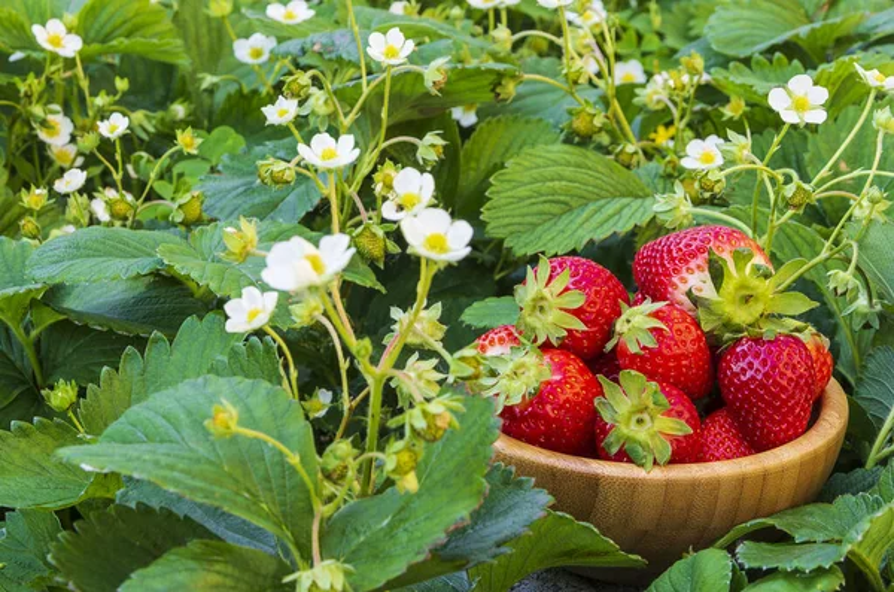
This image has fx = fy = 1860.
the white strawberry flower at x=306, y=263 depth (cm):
55.3
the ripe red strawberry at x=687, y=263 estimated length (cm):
4.7
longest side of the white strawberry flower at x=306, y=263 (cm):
2.9
